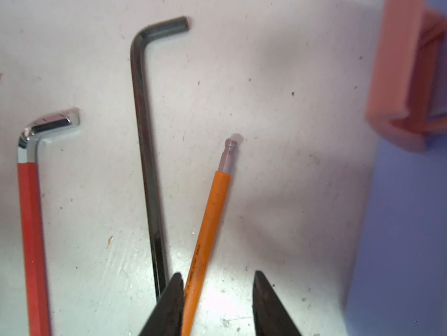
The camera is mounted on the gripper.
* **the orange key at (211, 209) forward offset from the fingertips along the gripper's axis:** 4.6 cm
